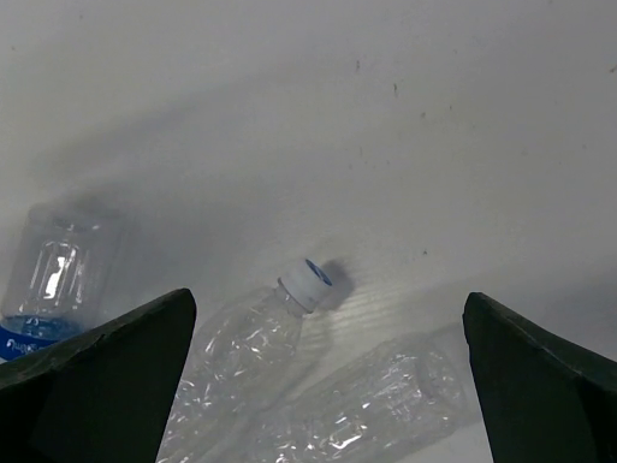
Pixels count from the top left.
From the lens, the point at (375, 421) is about 31.5 cm away.
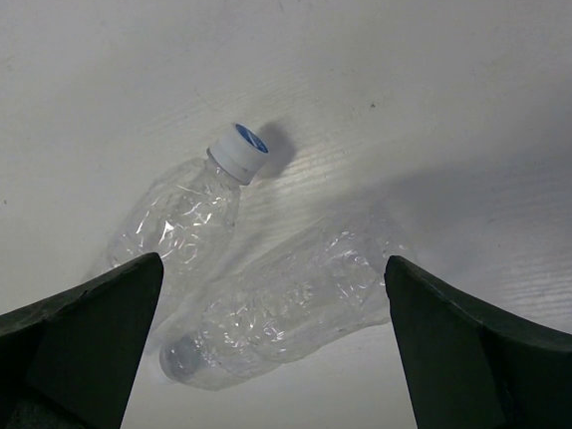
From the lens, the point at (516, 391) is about 6.4 cm away.
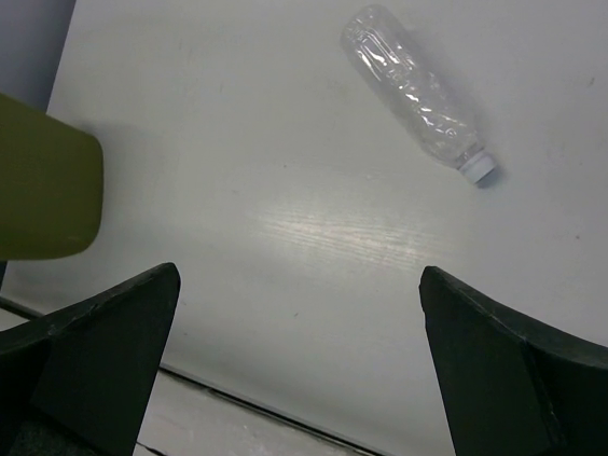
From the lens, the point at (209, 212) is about 55.7 cm away.
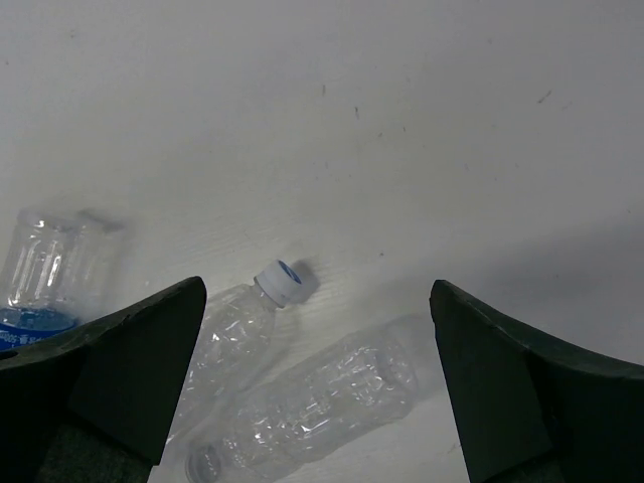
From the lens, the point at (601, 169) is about 29.4 cm away.
